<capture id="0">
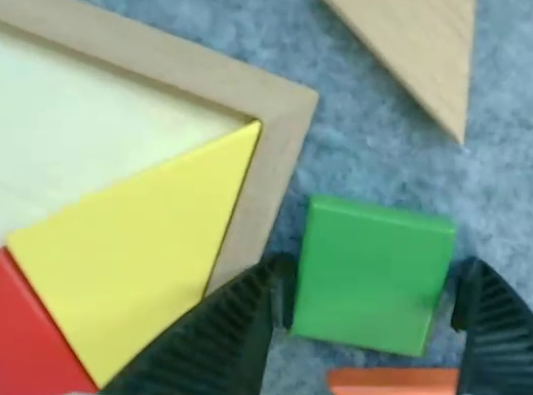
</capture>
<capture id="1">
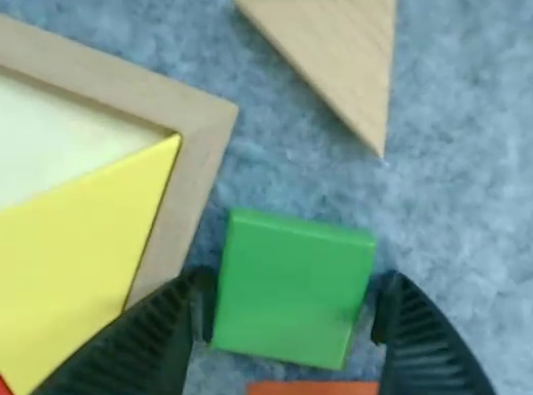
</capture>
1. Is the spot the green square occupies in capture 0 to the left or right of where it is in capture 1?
right
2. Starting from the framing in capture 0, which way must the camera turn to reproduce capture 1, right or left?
right
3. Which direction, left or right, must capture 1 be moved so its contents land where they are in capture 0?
right
